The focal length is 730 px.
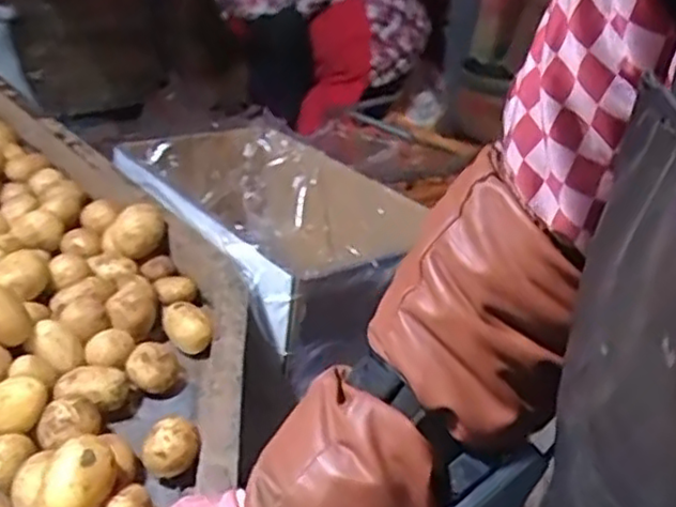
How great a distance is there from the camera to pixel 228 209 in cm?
111.7

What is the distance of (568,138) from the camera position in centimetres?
33.4

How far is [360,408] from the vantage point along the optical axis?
1.329 feet

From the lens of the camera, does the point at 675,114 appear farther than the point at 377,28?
No

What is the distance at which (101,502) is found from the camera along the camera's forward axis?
484mm

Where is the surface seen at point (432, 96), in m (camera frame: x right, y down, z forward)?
(0.308, -0.510, 2.396)

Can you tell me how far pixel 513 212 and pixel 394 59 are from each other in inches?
72.44

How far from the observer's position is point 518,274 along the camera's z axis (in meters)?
0.381

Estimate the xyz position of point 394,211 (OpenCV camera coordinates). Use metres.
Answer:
(0.073, -0.055, 0.955)

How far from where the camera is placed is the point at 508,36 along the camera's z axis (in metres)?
2.554

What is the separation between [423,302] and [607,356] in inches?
6.50

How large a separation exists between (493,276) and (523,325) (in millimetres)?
31

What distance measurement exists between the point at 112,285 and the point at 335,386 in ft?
1.177

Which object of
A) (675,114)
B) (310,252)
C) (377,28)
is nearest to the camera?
(675,114)

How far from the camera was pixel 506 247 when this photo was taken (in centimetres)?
38.5

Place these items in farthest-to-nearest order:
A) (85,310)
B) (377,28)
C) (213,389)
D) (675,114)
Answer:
(377,28) → (85,310) → (213,389) → (675,114)

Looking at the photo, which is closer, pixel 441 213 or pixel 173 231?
pixel 441 213

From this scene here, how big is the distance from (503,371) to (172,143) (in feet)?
2.257

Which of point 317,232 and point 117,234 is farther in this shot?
point 317,232

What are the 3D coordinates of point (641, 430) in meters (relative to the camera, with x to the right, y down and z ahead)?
(0.089, 0.052, 0.218)

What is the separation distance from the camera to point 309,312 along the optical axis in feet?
2.301

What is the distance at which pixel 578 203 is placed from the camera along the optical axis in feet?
1.114

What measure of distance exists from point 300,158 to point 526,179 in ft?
2.228
